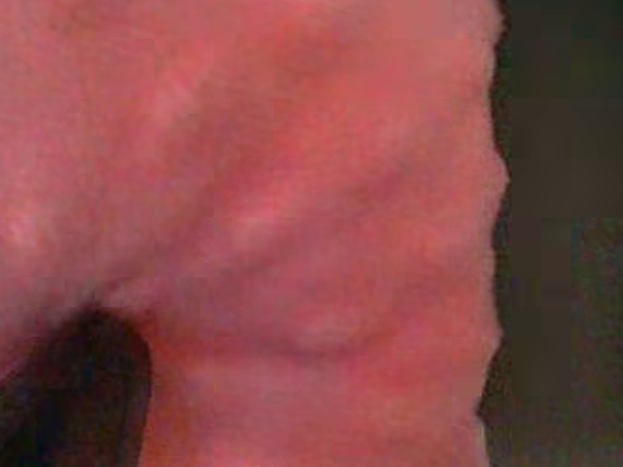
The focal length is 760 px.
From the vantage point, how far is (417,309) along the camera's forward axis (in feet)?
0.35

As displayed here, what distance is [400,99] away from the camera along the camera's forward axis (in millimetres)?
100

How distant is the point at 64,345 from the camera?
85 millimetres

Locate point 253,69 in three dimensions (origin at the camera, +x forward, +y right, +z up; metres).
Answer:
(0.093, -0.007, 0.020)

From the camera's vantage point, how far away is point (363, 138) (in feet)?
0.33

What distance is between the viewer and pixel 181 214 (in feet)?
0.31

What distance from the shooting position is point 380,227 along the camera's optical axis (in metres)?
0.10

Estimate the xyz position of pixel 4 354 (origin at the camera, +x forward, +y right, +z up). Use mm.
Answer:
(94, -39, -15)

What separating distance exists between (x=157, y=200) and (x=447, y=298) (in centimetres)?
4.4

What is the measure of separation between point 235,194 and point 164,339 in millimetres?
23

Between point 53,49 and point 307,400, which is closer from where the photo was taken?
point 53,49

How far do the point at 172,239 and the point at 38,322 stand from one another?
0.02m

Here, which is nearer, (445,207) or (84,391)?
(84,391)

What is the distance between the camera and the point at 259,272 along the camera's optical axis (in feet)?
0.33

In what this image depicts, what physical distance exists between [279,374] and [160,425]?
1.9cm

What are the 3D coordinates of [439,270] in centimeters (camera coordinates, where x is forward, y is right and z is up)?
(10.8, 1.8, -0.6)

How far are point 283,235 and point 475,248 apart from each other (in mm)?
29

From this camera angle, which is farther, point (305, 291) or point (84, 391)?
point (305, 291)

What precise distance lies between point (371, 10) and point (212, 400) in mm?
57

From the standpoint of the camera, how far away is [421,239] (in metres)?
0.11

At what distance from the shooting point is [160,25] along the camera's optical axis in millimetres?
89
